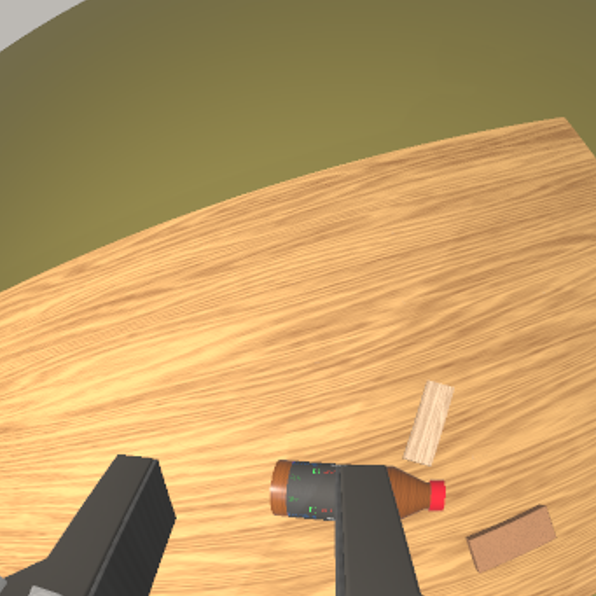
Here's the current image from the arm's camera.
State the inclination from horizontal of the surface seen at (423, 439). 0°
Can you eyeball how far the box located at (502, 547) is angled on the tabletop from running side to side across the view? 16°
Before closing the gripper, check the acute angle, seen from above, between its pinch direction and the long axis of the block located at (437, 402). 70°
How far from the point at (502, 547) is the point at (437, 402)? 16 centimeters
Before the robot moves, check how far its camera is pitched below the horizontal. 64°
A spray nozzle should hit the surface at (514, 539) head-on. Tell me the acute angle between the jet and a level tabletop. 90°
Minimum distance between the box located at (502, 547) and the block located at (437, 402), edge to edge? 8 centimeters
